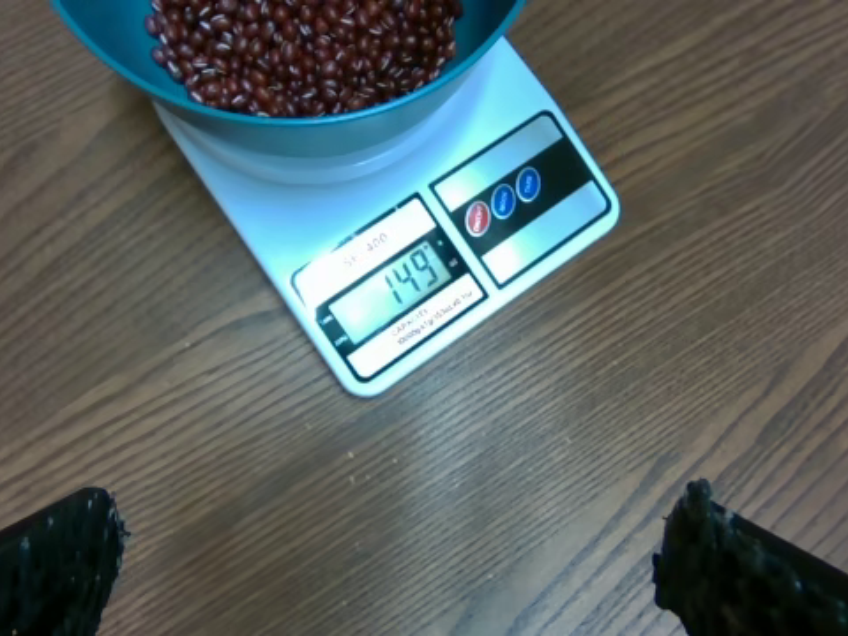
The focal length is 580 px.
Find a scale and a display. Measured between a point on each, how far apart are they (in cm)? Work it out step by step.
Scale: at (405, 232), depth ≈ 24.9 cm
Display: at (382, 299), depth ≈ 24.6 cm
Difference across the image ≈ 3.1 cm
Depth difference = 24.9 − 24.6 = 0.3 cm
Total distance = √(difference across the image² + depth difference²) = √(3.1² + 0.3²) = 3.1 cm
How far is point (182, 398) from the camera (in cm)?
25.1
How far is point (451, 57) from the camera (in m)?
0.233
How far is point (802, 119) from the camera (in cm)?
29.5
